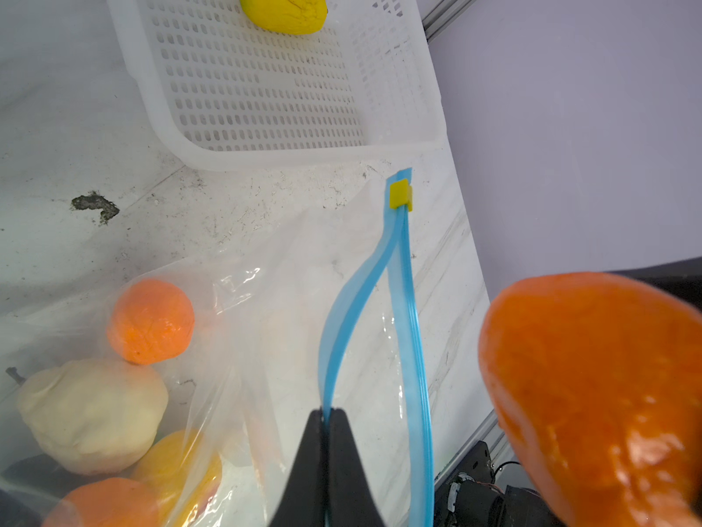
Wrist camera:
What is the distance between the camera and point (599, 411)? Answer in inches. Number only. 2.4
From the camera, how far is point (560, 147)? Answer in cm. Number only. 54.2
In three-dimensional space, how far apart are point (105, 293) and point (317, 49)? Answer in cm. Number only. 38.4
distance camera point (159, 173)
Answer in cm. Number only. 27.0
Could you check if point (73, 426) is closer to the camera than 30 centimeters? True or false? True.
